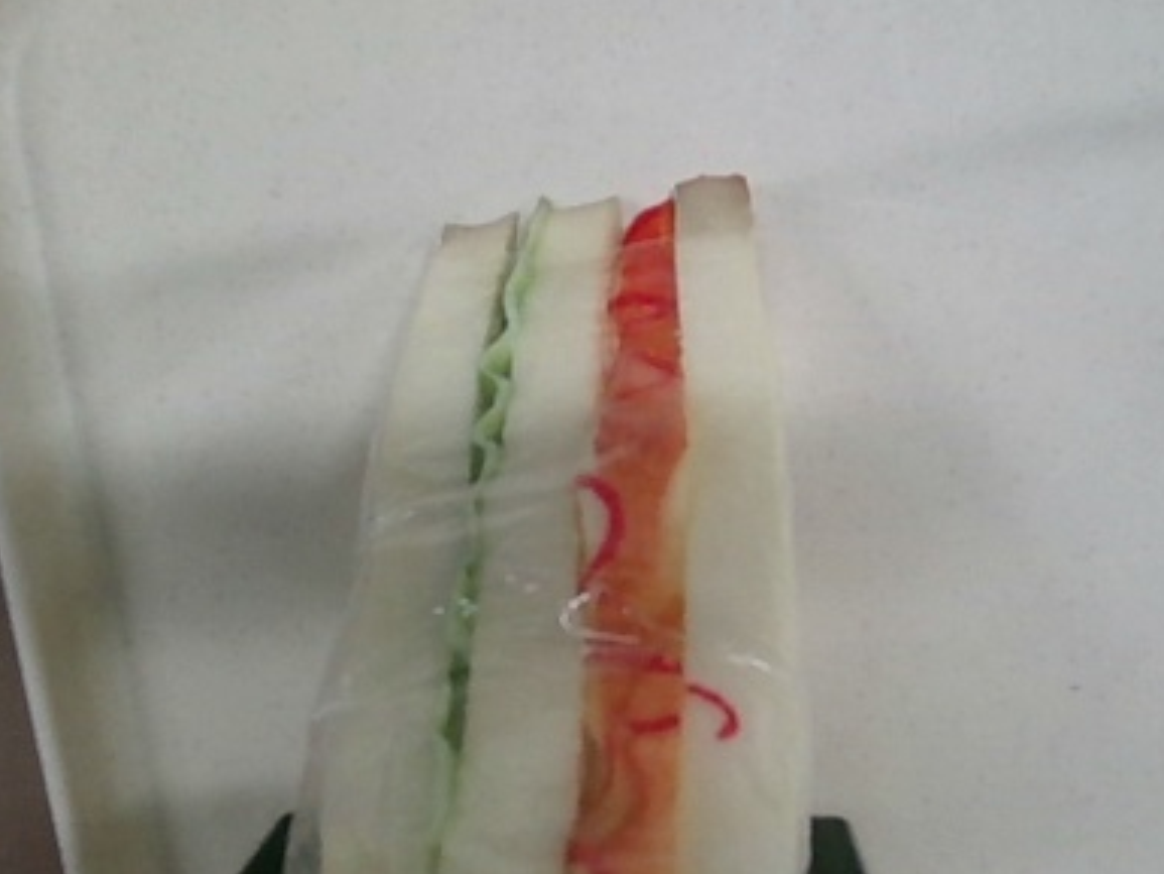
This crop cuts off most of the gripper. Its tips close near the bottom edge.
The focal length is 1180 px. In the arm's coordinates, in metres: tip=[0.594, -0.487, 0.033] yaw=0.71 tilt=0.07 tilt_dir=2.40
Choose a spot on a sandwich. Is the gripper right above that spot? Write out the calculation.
Sandwich: at (557, 769)
Where the gripper would land: (571, 860)
Error right in the picture ≈ 0.003 m
Error up in the picture ≈ 0.028 m
Picture right, in the arm's axes = (cos(yaw), sin(yaw)) = (cos(0.71), sin(0.71)) = (0.758, 0.652)
Picture up, in the arm's axes = (-sin(yaw), cos(yaw)) = (-0.652, 0.758)
Move = error right × picture right + error up × picture up = 0.003 × (0.758, 0.652) + 0.028 × (-0.652, 0.758) = (-0.016, 0.023) m
Target = tip + move = (0.594, -0.487) + (-0.016, 0.023) = (0.578, -0.464) m
Length of the move = √((-0.016)² + 0.023²) = 0.028 m
Lined up (within 0.02 m)? 0.028 ≥ 0.02, so no
